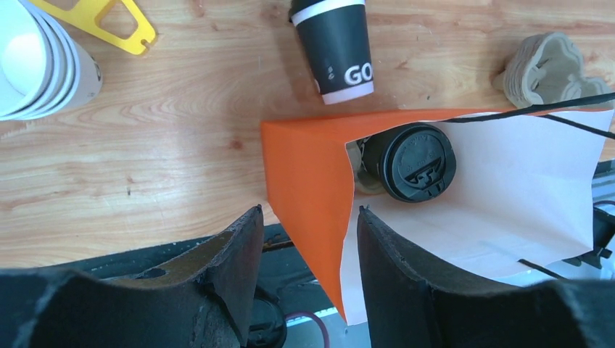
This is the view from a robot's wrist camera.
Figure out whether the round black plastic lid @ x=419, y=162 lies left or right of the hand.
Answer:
Right
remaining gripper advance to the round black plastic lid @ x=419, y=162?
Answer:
0.146 meters
